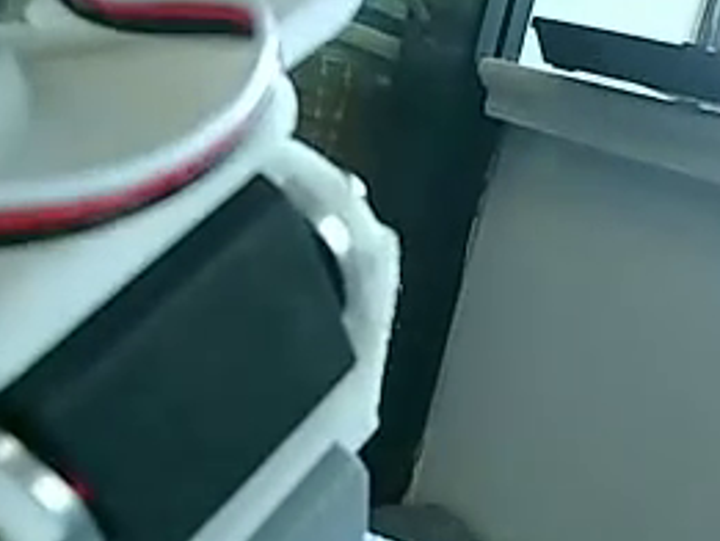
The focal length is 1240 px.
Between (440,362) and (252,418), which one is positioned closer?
(252,418)

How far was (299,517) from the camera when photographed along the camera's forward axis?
0.127 m

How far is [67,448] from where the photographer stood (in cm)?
10.1

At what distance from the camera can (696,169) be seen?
57.9cm

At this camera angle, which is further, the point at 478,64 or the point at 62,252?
the point at 478,64

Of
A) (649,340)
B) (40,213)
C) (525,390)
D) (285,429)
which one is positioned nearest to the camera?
(40,213)

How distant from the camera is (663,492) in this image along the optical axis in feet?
1.994

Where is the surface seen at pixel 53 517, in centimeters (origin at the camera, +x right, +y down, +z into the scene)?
(-2.3, 1.9, 10.0)

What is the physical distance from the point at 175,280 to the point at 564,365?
594 millimetres

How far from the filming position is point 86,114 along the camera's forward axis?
0.110 meters

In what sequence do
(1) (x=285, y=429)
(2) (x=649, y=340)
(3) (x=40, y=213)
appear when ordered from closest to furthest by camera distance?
(3) (x=40, y=213) → (1) (x=285, y=429) → (2) (x=649, y=340)

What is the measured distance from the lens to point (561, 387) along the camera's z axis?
2.243ft

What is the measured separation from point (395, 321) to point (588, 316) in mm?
148

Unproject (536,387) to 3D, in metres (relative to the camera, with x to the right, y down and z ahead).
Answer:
(0.099, 0.067, 0.703)

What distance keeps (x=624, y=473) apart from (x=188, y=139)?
562mm

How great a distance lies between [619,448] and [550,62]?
20.8cm

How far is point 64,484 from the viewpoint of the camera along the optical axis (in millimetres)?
102

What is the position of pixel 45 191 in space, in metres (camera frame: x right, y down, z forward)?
(-0.023, -0.006, 0.099)

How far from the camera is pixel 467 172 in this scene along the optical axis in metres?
0.770

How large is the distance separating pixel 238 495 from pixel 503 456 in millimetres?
616

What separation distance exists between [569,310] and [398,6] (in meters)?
0.206

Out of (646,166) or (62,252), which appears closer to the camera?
(62,252)

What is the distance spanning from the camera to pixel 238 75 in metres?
0.111
